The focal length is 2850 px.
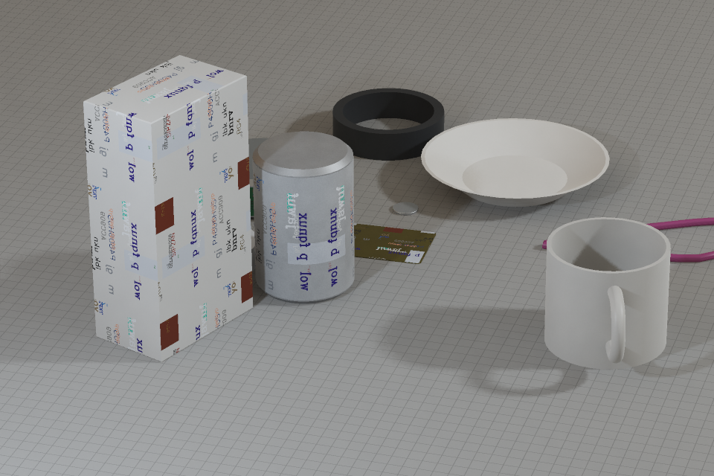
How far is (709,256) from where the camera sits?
2163 millimetres

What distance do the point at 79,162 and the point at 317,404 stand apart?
444 mm

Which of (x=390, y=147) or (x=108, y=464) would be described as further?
(x=390, y=147)

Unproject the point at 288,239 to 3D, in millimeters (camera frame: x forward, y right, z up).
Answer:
(2082, -50, -1)

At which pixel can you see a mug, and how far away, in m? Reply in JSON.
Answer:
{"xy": [607, 292], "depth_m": 1.990}

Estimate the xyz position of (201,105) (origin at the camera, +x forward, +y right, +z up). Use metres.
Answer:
(1.986, -0.109, 0.092)

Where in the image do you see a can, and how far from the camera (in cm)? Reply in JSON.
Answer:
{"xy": [303, 216], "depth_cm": 207.2}

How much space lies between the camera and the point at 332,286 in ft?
6.91

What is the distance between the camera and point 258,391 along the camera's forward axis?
6.539 feet

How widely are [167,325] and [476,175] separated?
372mm

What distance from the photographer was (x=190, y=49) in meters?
2.54

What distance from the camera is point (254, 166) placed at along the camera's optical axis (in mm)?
2082

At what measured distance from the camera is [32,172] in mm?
2314

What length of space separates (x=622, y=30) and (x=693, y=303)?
521 millimetres

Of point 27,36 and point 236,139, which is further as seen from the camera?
point 27,36

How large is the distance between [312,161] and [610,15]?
2.001 feet

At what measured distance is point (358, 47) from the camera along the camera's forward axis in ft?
8.33

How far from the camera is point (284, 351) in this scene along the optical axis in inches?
80.49

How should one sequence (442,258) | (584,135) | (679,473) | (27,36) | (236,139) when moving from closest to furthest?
(679,473)
(236,139)
(442,258)
(584,135)
(27,36)
